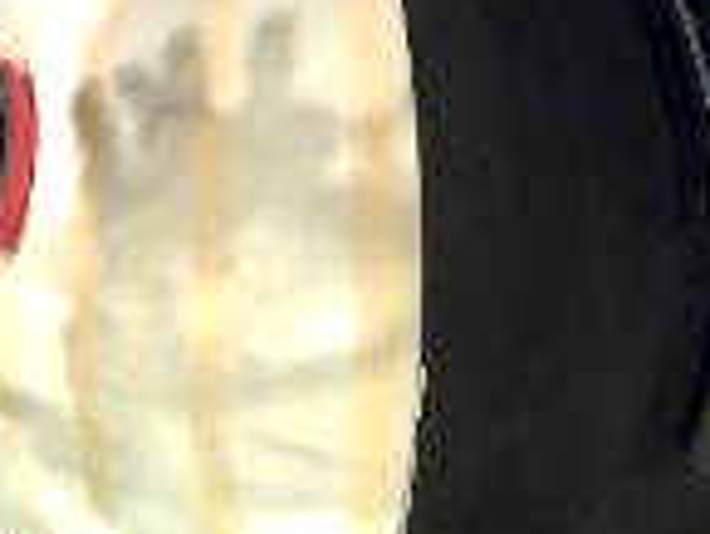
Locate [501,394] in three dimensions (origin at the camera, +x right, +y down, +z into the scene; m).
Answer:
(0.341, 0.310, 0.881)

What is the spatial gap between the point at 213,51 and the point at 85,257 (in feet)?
0.367

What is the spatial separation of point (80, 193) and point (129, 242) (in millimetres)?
36

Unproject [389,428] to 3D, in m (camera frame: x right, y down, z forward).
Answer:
(0.015, 0.066, 0.155)

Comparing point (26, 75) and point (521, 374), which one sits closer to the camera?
point (26, 75)

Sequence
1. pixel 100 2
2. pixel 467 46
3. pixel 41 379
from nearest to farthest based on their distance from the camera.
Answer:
pixel 100 2
pixel 41 379
pixel 467 46

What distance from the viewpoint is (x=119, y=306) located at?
14.5 centimetres

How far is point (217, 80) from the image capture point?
5.21 inches

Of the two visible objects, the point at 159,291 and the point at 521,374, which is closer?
the point at 159,291

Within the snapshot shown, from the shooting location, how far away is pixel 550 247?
0.831 m

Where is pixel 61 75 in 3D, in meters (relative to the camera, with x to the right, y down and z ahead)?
(-0.147, -0.085, 0.128)

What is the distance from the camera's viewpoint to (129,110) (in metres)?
0.133

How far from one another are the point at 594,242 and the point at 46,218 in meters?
0.994

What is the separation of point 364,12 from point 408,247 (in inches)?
3.88

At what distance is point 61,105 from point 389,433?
212mm

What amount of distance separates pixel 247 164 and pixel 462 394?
0.862 meters

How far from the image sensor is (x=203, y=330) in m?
0.147

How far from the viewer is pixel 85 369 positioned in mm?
150

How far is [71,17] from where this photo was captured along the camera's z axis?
124 millimetres

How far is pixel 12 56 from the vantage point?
4.90 inches

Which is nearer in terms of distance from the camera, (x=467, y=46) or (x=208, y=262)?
(x=208, y=262)

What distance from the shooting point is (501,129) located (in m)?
0.782

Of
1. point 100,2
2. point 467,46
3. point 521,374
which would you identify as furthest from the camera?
point 521,374
